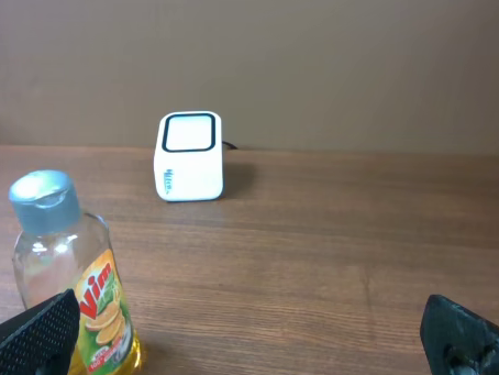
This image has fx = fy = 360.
Input: For alignment with the bottle, is a left correction of the hand required?
Output: Yes
Input: Along the tool's pointing axis, how far past the tip is the bottle?
Output: Around 0.089 m
